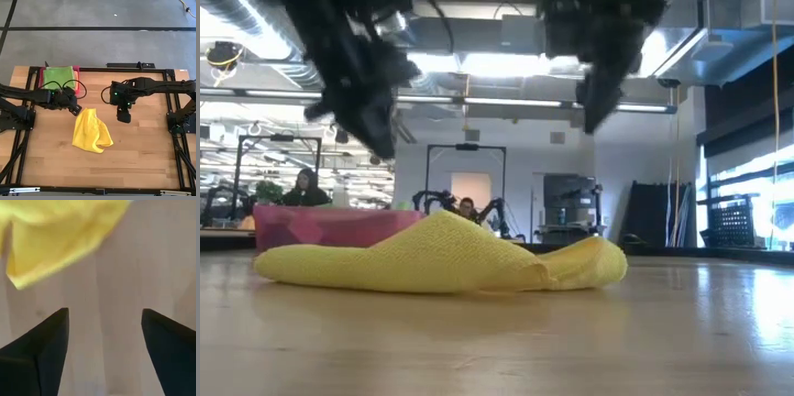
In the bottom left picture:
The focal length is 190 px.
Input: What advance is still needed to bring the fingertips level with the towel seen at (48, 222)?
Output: 191 mm
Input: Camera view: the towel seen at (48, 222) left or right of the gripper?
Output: left
